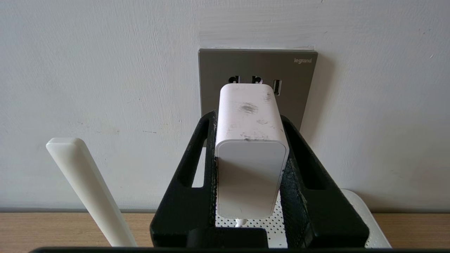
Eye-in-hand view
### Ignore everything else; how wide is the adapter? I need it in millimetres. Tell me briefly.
The adapter measures 30 mm across.

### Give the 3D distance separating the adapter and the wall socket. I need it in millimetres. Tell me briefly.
Between the adapter and the wall socket, the distance is 104 mm.

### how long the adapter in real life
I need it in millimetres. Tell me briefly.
In real life, the adapter is about 72 mm long.

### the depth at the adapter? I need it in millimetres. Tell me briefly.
Seen from the camera, the adapter lies at a depth of 90 mm.

